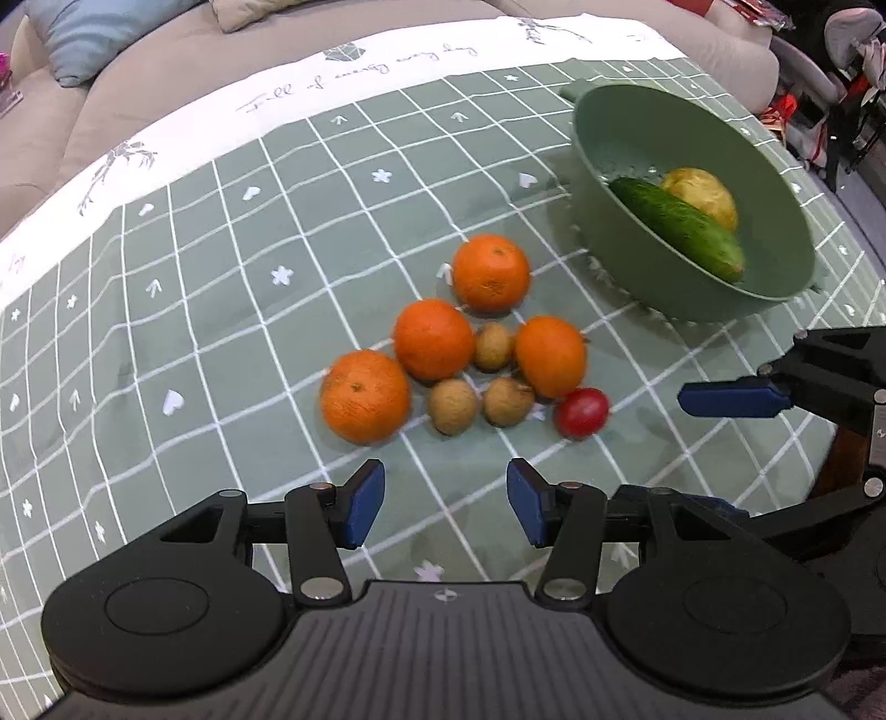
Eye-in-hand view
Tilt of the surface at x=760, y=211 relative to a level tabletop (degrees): 77
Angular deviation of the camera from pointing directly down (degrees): 22
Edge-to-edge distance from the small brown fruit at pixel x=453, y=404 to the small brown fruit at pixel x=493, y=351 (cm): 1.5
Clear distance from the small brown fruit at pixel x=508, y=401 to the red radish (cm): 1.4
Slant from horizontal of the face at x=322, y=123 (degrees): 0
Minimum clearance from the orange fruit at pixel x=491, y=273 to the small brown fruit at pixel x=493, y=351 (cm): 1.1
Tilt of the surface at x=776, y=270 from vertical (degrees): 18
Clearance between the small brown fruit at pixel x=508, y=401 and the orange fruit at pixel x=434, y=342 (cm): 1.6
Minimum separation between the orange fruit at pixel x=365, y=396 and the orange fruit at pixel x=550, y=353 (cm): 5.5
